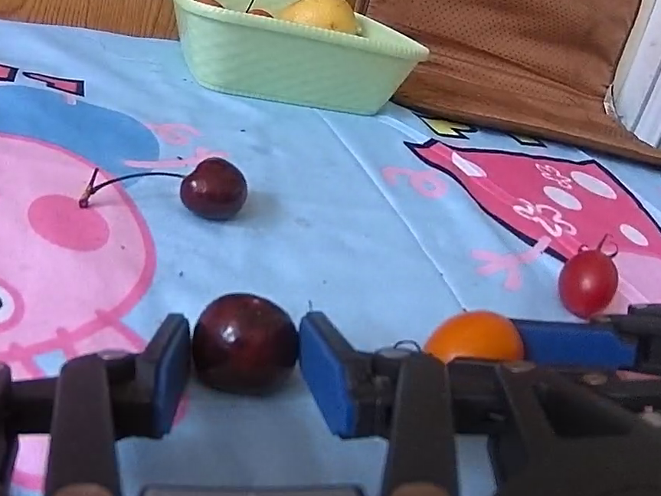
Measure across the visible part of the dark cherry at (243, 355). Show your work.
Actual span ≈ 2.8 cm
Opposite edges: (238, 395), (252, 295)
Apparent span = √((252 − 238)² + (395 − 295)²) = 101 px
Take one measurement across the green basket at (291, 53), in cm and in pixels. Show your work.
Actual span ≈ 15.6 cm
Opposite edges: (176, 27), (415, 65)
Apparent span = √((415 − 176)² + (65 − 27)²) = 242 px
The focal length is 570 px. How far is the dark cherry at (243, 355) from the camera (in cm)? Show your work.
Depth = focal length × actual span / apparent span = 570 × 2.8 / 101 = 15.8 cm
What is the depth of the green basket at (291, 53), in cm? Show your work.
Depth = focal length × actual span / apparent span = 570 × 15.6 / 242 = 36.7 cm
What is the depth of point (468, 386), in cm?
9.5
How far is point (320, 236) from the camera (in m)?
0.236
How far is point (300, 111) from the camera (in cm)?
35.3
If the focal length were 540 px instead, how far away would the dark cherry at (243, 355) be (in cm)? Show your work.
Depth = focal length × actual span / apparent span = 540 × 2.8 / 101 = 15.0 cm
